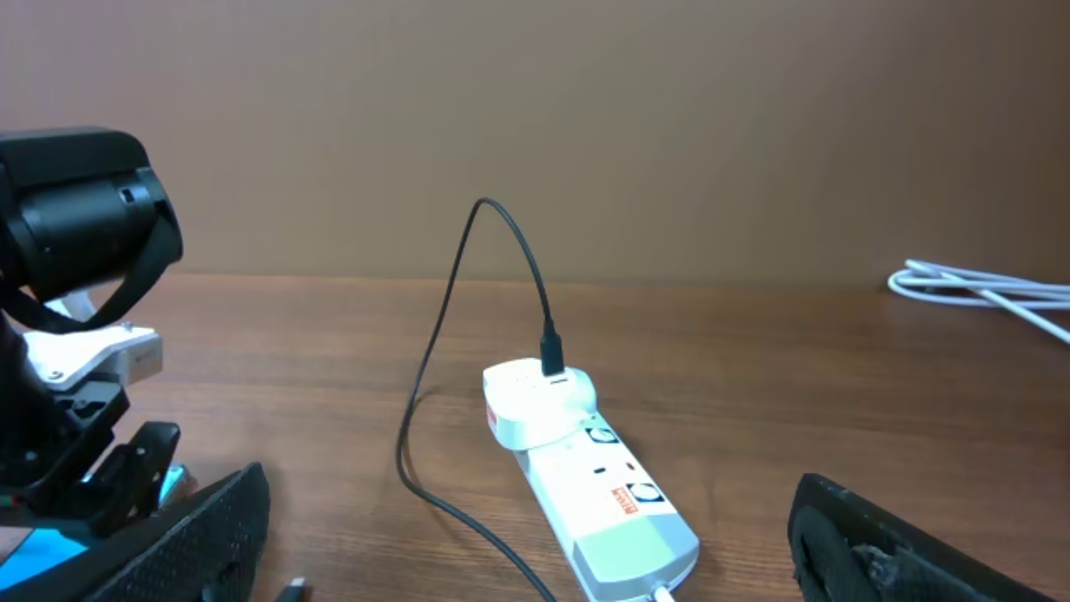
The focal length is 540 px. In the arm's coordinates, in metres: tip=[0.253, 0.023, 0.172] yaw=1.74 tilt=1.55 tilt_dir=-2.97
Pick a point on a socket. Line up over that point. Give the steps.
Socket: pixel (604, 500)
Where the gripper would land: below the image
Gap right in the image ≈ 0.036 m
Gap up in the image ≈ 0.154 m
Image right, in the arm's axes = (cos(yaw), sin(yaw)) = (cos(1.74), sin(1.74)) = (-0.168, 0.986)
Image up, in the arm's axes = (-sin(yaw), cos(yaw)) = (-0.986, -0.168)
Move = gap right * image right + gap up * image up = 0.036 * (-0.168, 0.986) + 0.154 * (-0.986, -0.168) = (-0.158, 0.010) m
Target = tip + move = (0.253, 0.023) + (-0.158, 0.010) = (0.095, 0.033) m
Length of the move = sqrt((-0.158)^2 + 0.010^2) = 0.158 m
Already lined up (within 0.02 m)? 0.158 >= 0.02, so no
